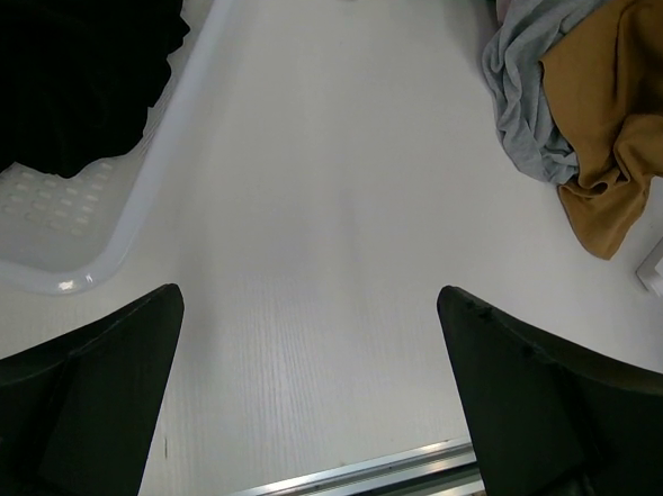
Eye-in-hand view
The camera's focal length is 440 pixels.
(1) The black garment @ [63, 46], left or right of the fingertips, and how much?
[a] left 0.165 m
[b] right 0.165 m
Solution: a
(2) does the tool need to go right to center on the white basket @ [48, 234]
[a] Yes
[b] No
Solution: b
(3) Work out how far the black garment @ [63, 46] is from the camera's viewpoint.
[a] 0.282 m
[b] 0.193 m
[c] 0.132 m
Solution: a
(4) Advance the TCP 0.06 m along its approach direction: would it remain short of the white basket?
[a] No
[b] Yes
Solution: b
